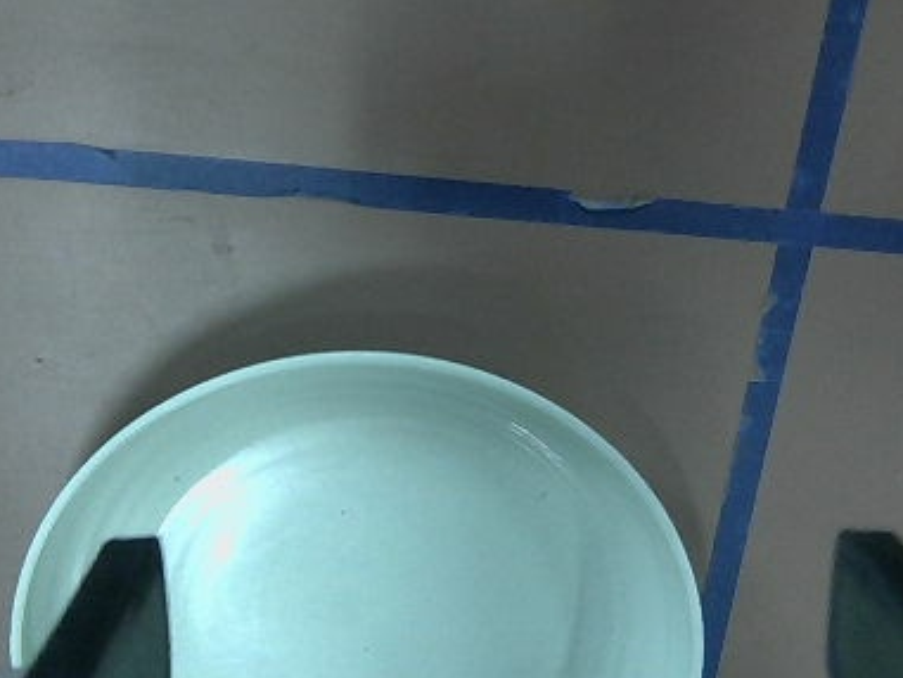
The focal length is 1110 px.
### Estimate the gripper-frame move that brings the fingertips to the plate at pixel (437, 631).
left 0.9 centimeters, then down 9.7 centimeters, then forward 15.9 centimeters

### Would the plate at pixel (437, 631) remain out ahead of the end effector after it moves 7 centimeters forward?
yes

